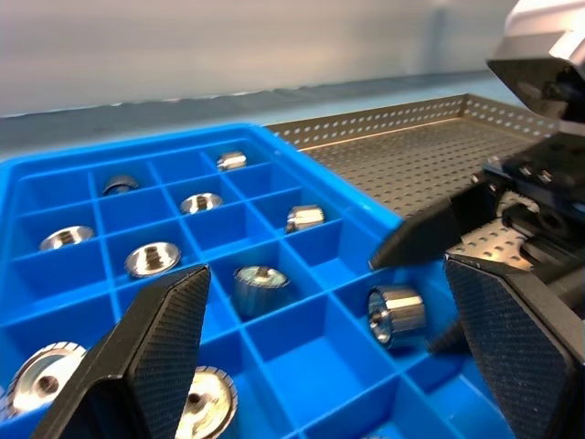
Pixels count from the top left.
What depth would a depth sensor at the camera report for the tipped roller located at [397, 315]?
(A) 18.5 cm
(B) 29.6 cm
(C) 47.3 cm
(A)
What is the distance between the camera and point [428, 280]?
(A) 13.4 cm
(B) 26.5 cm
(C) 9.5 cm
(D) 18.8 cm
(D)
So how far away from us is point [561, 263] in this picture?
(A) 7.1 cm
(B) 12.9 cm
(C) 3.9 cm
(B)
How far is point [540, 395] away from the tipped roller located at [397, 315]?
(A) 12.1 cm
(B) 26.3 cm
(A)
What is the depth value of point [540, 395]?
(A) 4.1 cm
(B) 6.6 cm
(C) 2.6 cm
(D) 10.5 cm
(B)
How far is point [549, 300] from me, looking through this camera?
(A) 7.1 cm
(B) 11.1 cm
(A)
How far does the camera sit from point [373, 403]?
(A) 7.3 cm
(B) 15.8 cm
(B)
